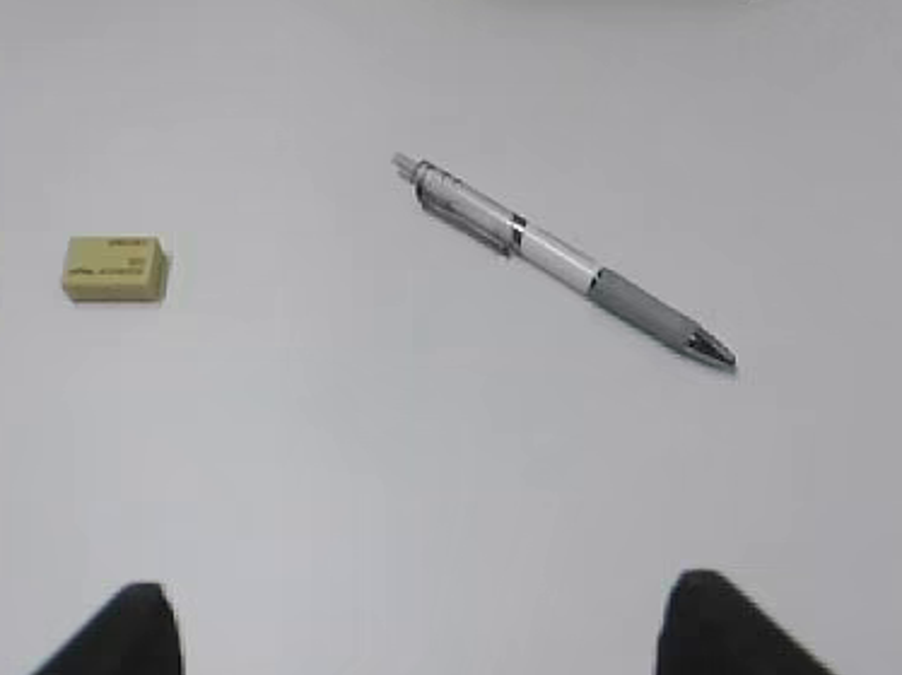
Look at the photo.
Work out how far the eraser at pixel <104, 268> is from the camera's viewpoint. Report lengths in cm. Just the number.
41.8
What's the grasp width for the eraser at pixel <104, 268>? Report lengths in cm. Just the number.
2.3
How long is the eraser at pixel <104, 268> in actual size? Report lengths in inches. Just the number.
1.4
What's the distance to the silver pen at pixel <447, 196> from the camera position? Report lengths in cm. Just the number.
42.6
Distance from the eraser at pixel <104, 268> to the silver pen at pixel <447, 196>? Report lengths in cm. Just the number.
12.4
